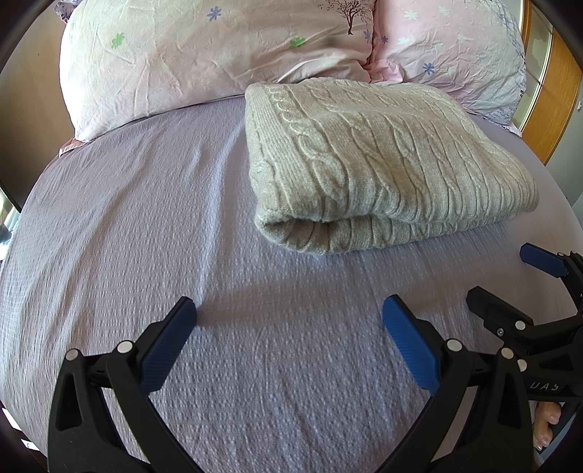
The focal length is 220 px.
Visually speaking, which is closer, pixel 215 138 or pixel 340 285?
pixel 340 285

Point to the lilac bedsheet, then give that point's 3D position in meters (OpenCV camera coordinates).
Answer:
(146, 218), at (-0.112, -0.015, 0.150)

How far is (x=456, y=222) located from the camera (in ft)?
0.391

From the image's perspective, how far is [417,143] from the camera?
0.110m

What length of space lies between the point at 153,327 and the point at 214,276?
0.170 ft

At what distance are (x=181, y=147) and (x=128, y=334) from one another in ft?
0.597

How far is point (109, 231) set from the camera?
144 mm

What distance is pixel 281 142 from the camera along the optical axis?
0.348 feet

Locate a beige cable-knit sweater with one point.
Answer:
(379, 164)

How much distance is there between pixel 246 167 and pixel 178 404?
0.571ft

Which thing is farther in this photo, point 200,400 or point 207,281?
point 207,281

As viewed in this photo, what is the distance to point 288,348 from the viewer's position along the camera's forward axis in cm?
10.4

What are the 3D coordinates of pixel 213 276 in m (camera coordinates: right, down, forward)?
(-0.045, 0.023, 0.125)

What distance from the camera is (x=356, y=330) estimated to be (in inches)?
4.27

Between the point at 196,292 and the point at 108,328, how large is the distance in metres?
0.074

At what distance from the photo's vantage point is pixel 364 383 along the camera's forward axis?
9.2cm

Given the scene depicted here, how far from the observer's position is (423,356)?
0.210ft

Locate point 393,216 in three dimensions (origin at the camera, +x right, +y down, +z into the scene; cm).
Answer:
(5.5, -1.1, 10.9)

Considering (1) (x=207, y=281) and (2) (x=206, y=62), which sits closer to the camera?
(1) (x=207, y=281)
